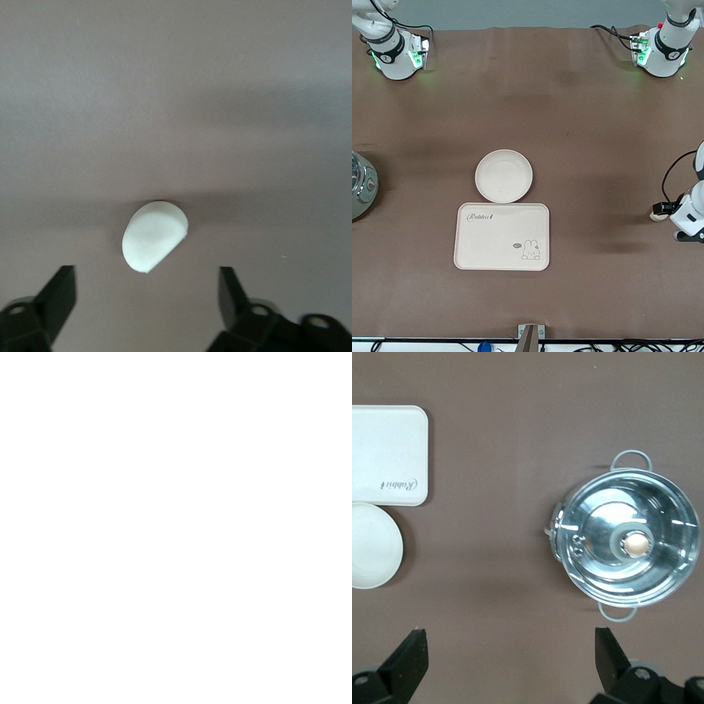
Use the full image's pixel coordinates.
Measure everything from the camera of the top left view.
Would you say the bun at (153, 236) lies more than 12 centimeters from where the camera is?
yes

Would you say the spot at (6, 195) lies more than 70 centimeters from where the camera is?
no

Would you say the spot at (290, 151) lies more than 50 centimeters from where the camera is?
no

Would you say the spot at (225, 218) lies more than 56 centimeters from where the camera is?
no

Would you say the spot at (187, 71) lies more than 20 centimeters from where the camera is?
yes

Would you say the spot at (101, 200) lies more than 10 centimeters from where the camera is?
yes

